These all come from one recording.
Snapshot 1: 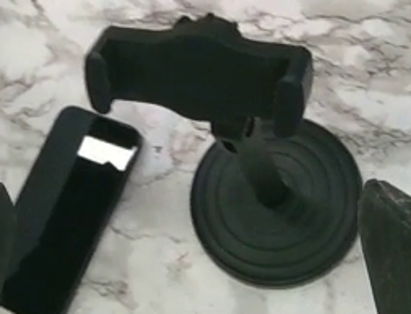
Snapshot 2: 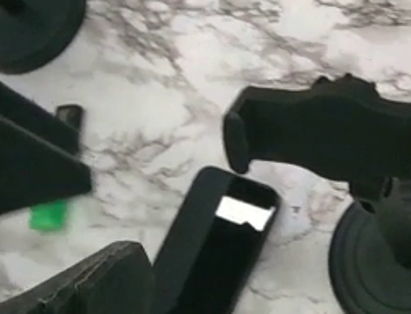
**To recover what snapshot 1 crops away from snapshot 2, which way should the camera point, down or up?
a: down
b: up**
b

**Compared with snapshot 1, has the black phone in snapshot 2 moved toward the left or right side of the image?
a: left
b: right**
b

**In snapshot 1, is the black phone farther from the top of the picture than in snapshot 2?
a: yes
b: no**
b

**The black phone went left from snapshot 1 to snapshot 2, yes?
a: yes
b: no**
b

